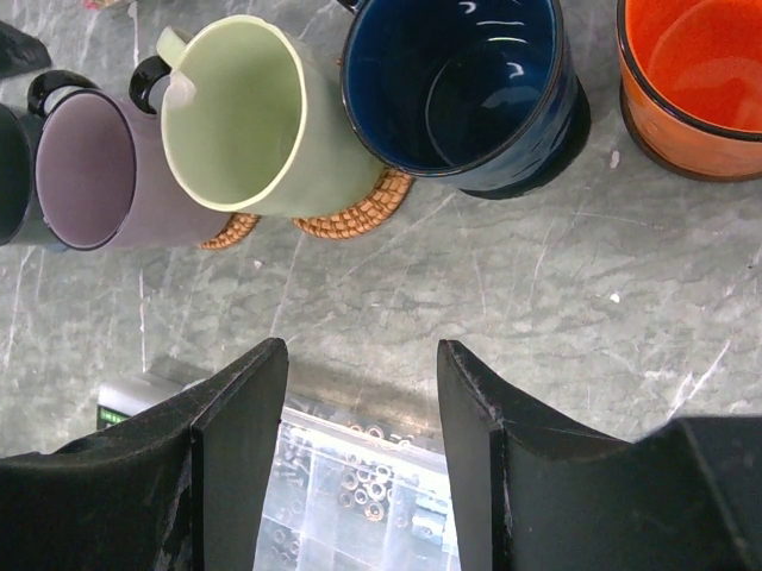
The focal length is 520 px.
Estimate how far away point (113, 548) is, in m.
0.058
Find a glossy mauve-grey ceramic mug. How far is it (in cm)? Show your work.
Position in the image: (92, 208)
Endpoints: (55, 107), (158, 246)
Apparent size = √((158 − 55)² + (246 − 107)²) = 173 px
Real size ≈ 9.6 cm
Distance = focal length × real size ÷ apparent size = 520 × 9.6 ÷ 173 = 28.9 cm
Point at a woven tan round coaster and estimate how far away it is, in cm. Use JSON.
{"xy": [243, 226], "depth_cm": 35.0}
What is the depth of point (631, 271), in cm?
25.1
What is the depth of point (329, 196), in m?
0.264
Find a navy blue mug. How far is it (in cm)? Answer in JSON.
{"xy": [467, 104], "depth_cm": 27.4}
